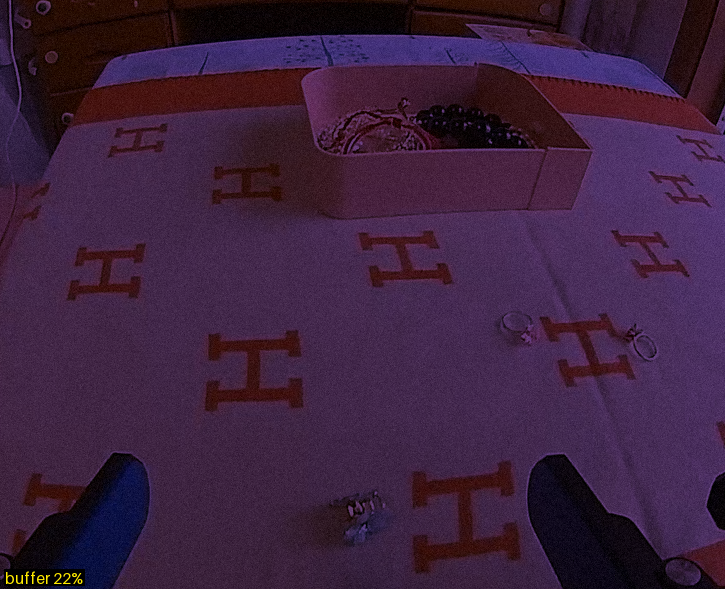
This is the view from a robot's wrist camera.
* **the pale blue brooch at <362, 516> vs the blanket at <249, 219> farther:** the blanket
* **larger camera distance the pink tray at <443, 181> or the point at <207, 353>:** the pink tray at <443, 181>
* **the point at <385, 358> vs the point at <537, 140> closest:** the point at <385, 358>
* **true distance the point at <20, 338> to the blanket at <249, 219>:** 6.1 inches
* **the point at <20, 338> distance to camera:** 9.7 inches
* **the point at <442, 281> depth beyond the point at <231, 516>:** 3.6 inches
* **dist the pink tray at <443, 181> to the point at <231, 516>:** 8.7 inches
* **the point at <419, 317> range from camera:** 10.7 inches
